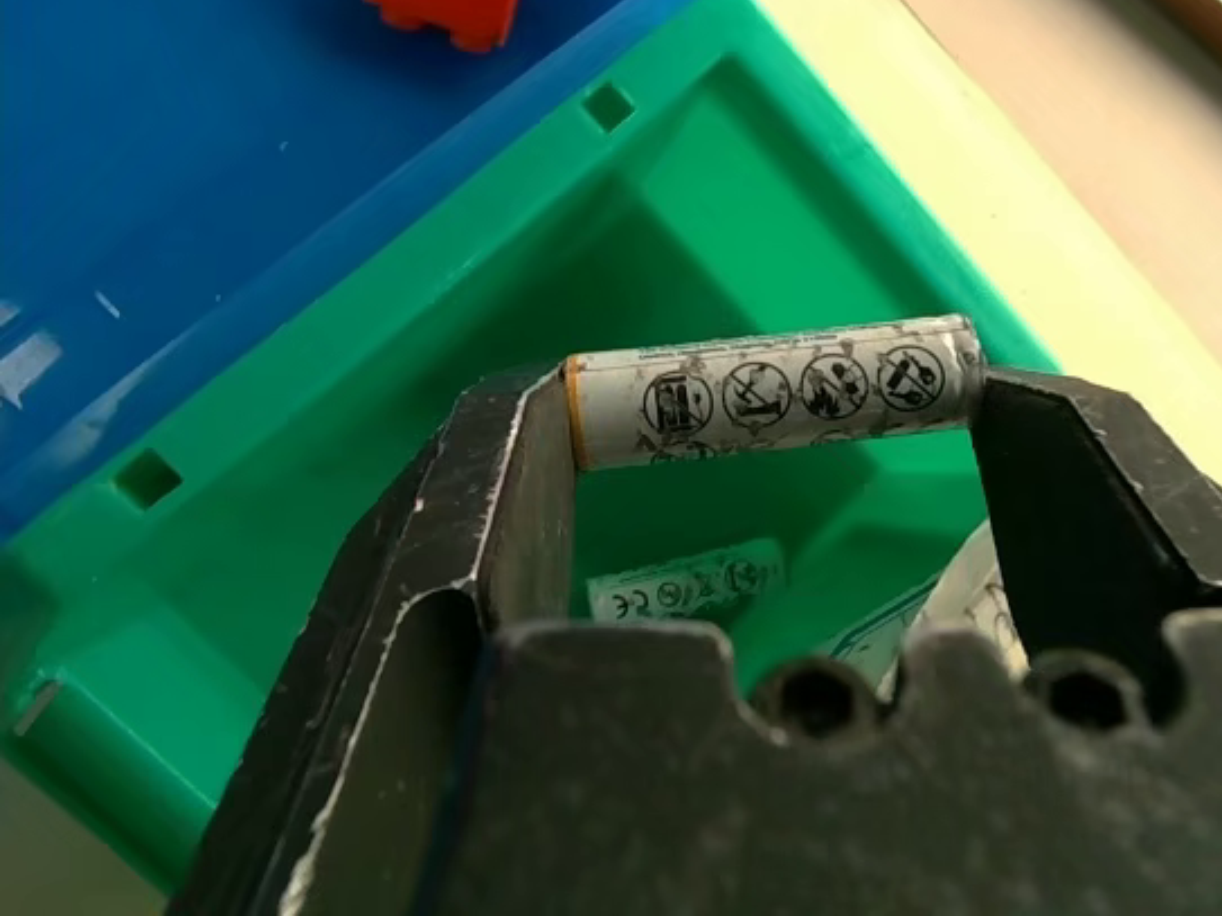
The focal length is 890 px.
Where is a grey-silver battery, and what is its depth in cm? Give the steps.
Location: (703, 399)
Opposite edges: (771, 338), (782, 446)
Size in pixels = √((782 - 771)² + (446 - 338)²) = 109 px
Physical size ≈ 1.2 cm
Distance from the camera = focal length × physical size / size in pixels = 890 × 1.2 / 109 = 9.8 cm
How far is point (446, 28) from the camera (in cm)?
18.6
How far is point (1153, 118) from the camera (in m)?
0.247
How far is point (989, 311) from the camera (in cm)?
14.0
